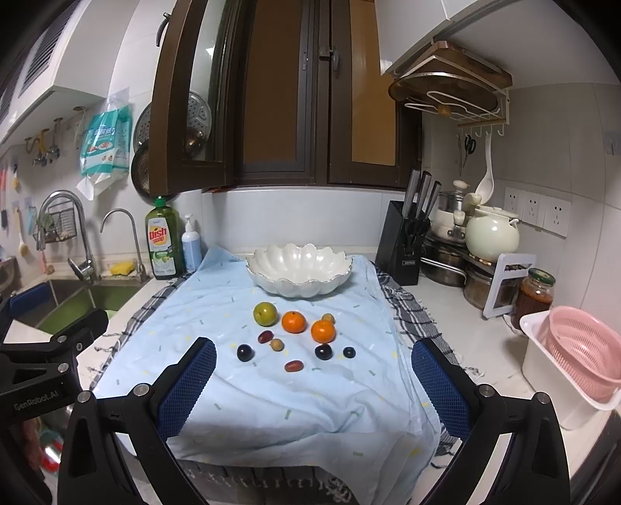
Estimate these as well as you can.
Does the surface at column 205, row 373 appear closer to the camera than the surface at column 301, row 393 in this picture? (yes/no)
Answer: yes
Let me check the distance from the surface at column 415, row 127 to the surface at column 447, row 392. Measure in mm. Leave out the unit.
Answer: 913
Along the optical axis, what's the offset from the surface at column 151, row 356 to the surface at column 231, row 317 in mm? Leave out the unit.
Answer: 146
what depth is the surface at column 415, row 127 at
Measure in mm. Leave out the unit.
Answer: 714
What is the direct line distance between the surface at column 231, row 317 and the surface at column 205, row 373 in mm? Leave out the unit.
Answer: 408
If you measured straight from the surface at column 151, row 356 to the surface at column 298, row 303 with a ruler, what would you get in mm? Leave out the unit.
Answer: 337
Of the surface at column 447, row 392 and the surface at column 298, row 303, which lies nearer to the camera?
Answer: surface at column 447, row 392
